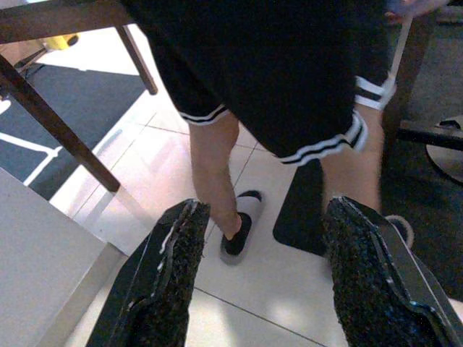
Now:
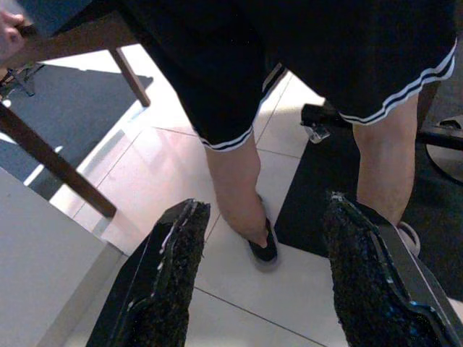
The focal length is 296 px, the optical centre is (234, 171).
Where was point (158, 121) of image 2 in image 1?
[158, 121]
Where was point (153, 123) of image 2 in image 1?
[153, 124]
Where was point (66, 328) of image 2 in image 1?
[66, 328]
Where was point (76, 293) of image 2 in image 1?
[76, 294]
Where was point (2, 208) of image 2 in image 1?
[2, 209]
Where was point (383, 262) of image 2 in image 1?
on the gripper
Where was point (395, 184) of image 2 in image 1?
moved
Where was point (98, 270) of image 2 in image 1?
[98, 271]
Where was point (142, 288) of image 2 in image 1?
on the gripper
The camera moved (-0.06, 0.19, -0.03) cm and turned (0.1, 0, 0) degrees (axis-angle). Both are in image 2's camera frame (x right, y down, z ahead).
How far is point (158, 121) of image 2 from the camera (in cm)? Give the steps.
Match in image 1: (158, 121)
Lens distortion: small
With the camera's turn undone = (158, 121) rotated by (-0.1, 0, 0) degrees = (158, 122)
Disparity in y = 122 - 121 = 1 px, too small to triangulate
Estimated depth ≈ 126.1 cm
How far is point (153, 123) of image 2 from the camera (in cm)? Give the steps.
Match in image 1: (153, 124)
Lens distortion: small
With the camera's turn undone = (153, 124) rotated by (-0.1, 0, 0) degrees = (153, 125)
Disparity in y = 125 - 123 = 2 px, too small to triangulate
Estimated depth ≈ 126.1 cm
